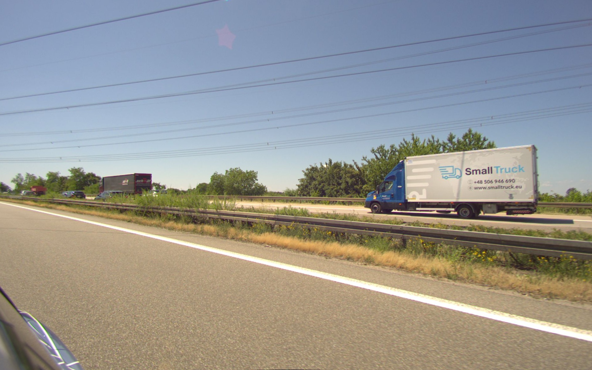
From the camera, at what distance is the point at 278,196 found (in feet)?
129

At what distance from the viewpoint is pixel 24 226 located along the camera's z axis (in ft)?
42.3

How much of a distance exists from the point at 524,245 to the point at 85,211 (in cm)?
2454

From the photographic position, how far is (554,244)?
200 inches

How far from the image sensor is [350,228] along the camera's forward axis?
763 cm

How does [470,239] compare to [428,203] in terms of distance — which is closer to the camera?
[470,239]

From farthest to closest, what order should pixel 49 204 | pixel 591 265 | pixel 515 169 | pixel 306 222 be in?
pixel 49 204 → pixel 515 169 → pixel 306 222 → pixel 591 265

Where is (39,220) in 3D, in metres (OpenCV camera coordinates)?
(-12.68, 1.80, 15.48)

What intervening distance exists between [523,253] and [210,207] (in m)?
9.84

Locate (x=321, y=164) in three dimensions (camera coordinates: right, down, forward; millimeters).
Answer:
(3679, -2289, 37844)

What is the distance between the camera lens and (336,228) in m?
7.91

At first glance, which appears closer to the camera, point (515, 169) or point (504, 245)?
point (504, 245)

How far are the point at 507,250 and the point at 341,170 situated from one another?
28559 millimetres

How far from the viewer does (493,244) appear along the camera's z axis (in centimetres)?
563

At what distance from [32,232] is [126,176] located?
4036 cm

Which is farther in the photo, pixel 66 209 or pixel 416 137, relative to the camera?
pixel 416 137

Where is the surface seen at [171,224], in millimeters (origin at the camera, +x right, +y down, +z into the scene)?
(-5011, 1648, 12852)

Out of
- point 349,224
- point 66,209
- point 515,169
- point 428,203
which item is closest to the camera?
point 349,224

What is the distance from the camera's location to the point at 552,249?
5.06 meters

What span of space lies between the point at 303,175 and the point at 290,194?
2680 mm

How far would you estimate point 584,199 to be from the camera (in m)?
12.9

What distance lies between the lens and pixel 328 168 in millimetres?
37836

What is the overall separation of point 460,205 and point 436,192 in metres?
1.40
